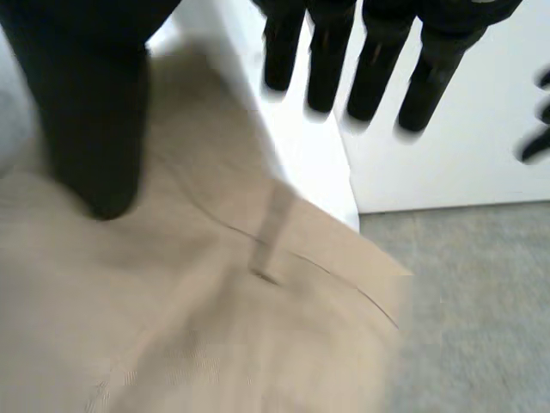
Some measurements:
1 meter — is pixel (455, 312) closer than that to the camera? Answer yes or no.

Yes

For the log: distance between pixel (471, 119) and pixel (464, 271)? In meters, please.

That's roughly 0.32 meters.

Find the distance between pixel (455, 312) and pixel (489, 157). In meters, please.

About 0.34 meters.

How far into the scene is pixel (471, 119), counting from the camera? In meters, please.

0.68 meters.

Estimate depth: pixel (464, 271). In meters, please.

Roughly 0.72 meters from the viewpoint.

